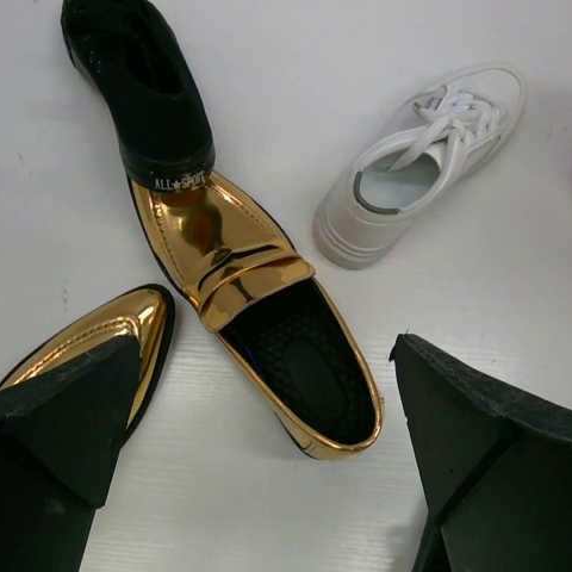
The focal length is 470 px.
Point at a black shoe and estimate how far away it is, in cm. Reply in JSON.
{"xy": [144, 89], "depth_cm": 29.6}
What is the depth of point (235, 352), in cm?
30.0
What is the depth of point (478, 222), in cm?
41.6
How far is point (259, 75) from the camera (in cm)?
42.8
